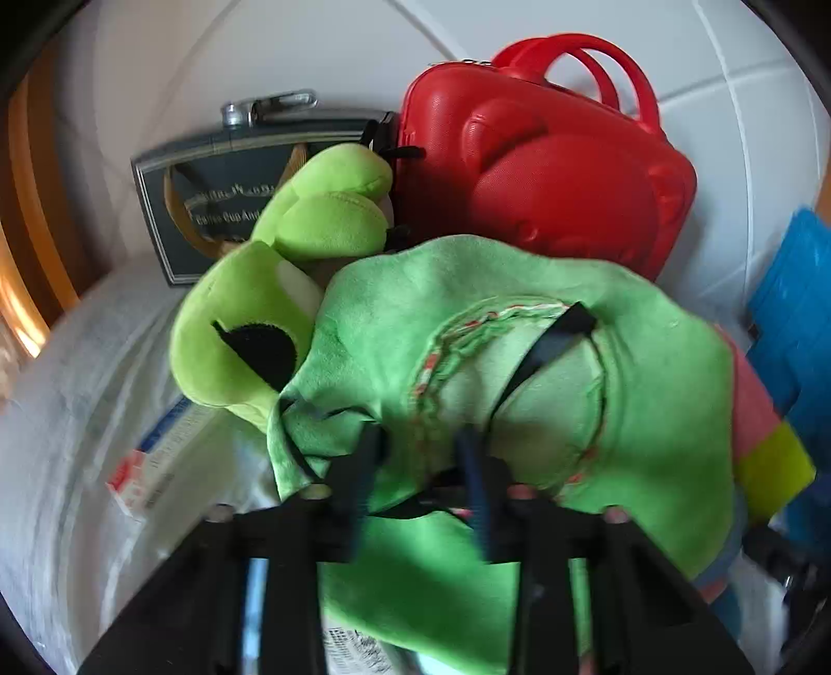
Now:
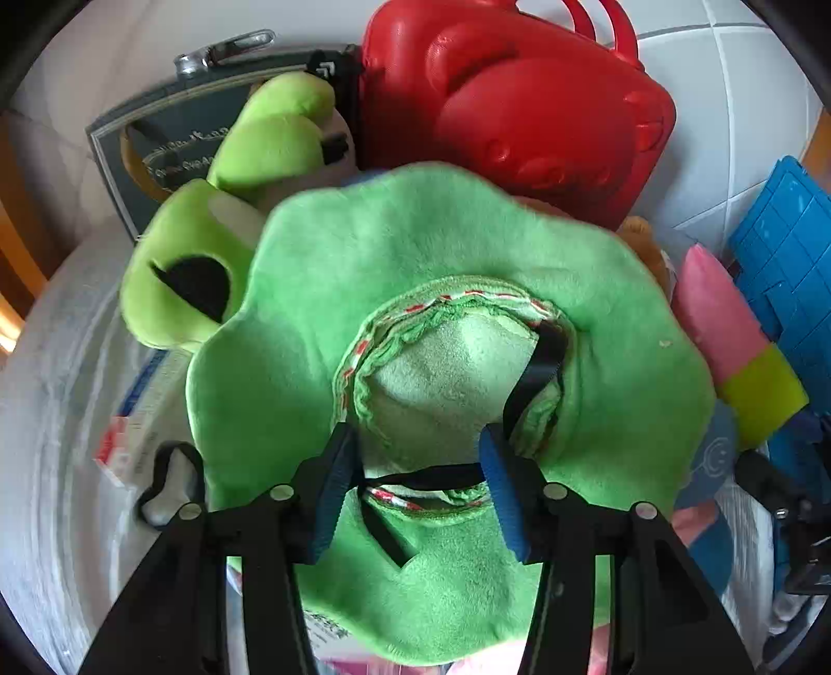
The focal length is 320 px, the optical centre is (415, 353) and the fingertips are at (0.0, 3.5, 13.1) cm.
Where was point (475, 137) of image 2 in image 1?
[507, 216]
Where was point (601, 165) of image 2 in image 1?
[626, 241]
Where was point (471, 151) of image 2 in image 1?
[503, 230]
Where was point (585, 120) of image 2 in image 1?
[613, 196]
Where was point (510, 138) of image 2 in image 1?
[539, 218]
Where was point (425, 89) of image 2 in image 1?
[459, 166]
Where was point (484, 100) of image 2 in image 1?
[516, 179]
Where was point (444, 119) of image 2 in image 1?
[478, 197]
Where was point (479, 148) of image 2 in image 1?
[510, 228]
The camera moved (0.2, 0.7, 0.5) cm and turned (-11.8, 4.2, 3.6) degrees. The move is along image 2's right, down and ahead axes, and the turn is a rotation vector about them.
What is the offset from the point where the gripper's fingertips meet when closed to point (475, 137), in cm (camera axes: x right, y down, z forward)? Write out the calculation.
In image 1: (507, 216)
Lens distortion: too large to triangulate
Depth ≈ 17.7 cm
Right of the camera ≈ 4.0 cm
Down from the camera ≈ -14.5 cm
Offset = (right, down, depth) - fingertips = (4.0, -14.5, 17.7) - (0.0, 3.5, 13.1) = (4.0, -18.0, 4.6) cm
Between the fingers? no
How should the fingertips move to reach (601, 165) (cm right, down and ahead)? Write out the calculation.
In image 1: (626, 241)
Lens distortion: too large to triangulate
Depth ≈ 18.6 cm
Right of the camera ≈ 14.5 cm
Down from the camera ≈ -14.7 cm
Offset = (right, down, depth) - fingertips = (14.5, -14.7, 18.6) - (0.0, 3.5, 13.1) = (14.5, -18.2, 5.5) cm
Between the fingers? no
